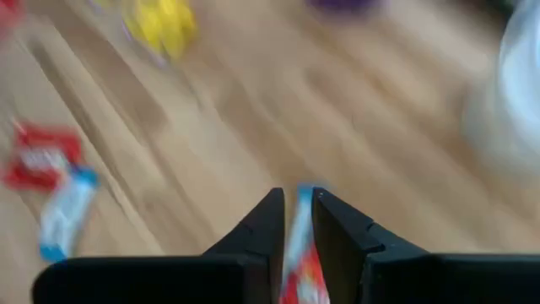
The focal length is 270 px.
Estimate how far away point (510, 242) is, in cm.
23.4
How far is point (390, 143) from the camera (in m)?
0.267
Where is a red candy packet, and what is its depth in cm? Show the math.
Location: (47, 146)
Edges: (39, 188), (47, 128)
Span in pixels = √((47 − 39)² + (188 − 128)²) = 61 px
True span ≈ 7.1 cm
Distance = focal length × true span / span in pixels = 270 × 7.1 / 61 = 31.4 cm
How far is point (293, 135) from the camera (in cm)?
28.2
